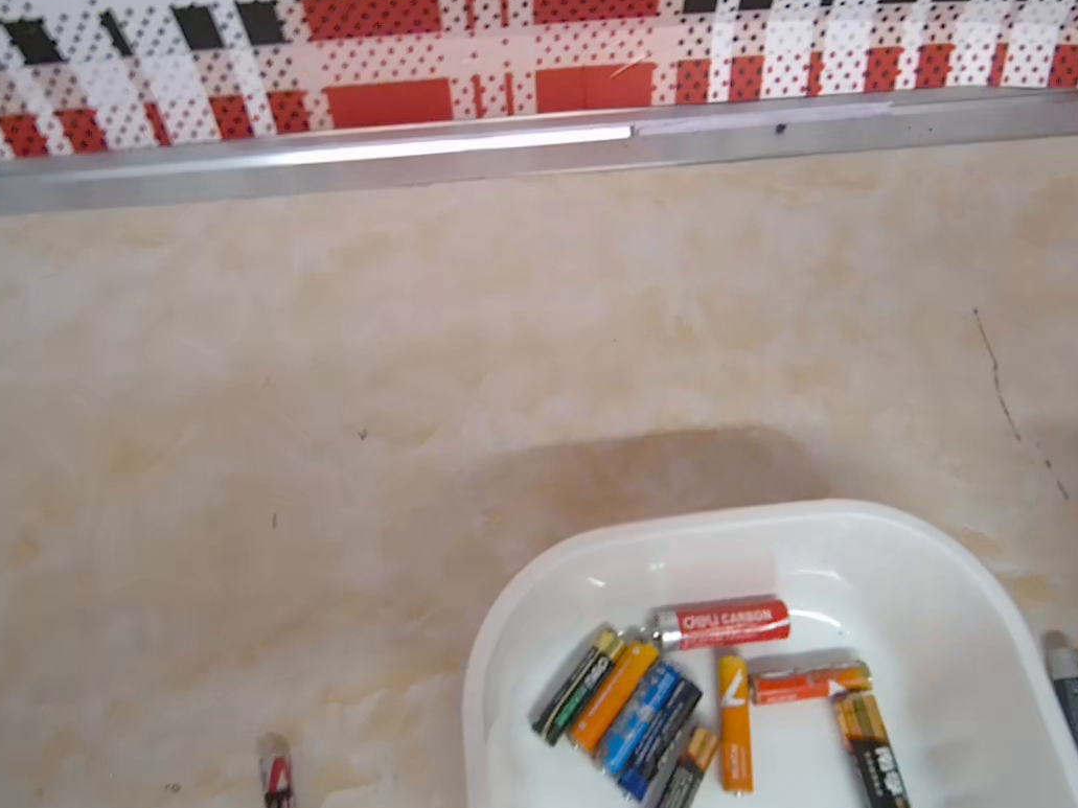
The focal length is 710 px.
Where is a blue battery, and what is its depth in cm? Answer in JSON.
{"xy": [644, 709], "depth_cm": 25.0}
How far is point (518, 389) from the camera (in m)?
0.317
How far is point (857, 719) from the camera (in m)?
0.250
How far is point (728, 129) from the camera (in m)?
0.408
